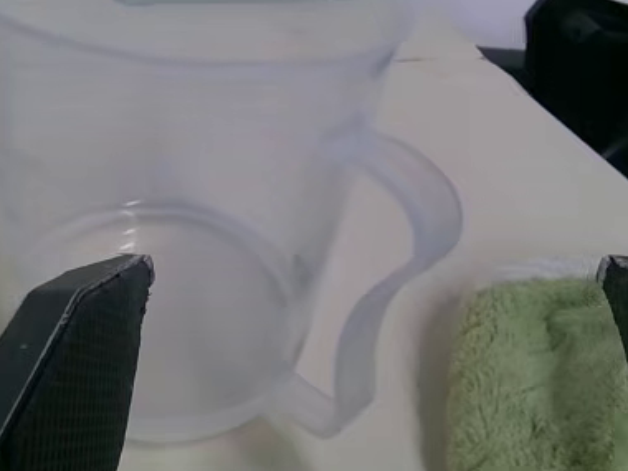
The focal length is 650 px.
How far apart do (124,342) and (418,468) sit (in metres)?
0.103

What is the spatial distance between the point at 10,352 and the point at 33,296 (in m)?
0.011

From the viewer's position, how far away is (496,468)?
152 mm

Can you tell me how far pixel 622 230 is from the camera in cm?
28.3

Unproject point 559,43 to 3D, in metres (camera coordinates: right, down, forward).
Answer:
(0.298, -0.234, 0.812)

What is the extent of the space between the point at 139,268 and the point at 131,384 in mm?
17

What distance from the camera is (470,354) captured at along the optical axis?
0.176 m

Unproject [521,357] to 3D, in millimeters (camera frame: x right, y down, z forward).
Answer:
(53, 32, 174)

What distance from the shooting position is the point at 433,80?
359mm

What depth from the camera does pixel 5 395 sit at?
0.193ft

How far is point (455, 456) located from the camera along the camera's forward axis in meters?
0.159

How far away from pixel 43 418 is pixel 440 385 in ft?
0.460

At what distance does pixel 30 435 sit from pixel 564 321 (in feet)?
0.513

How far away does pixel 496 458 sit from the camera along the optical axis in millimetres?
154

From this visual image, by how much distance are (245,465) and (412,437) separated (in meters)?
0.044

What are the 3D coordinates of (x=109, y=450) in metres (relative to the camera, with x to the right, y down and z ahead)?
(-0.025, 0.026, 0.078)

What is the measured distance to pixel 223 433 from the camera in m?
0.161

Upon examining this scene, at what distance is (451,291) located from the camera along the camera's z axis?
218 millimetres
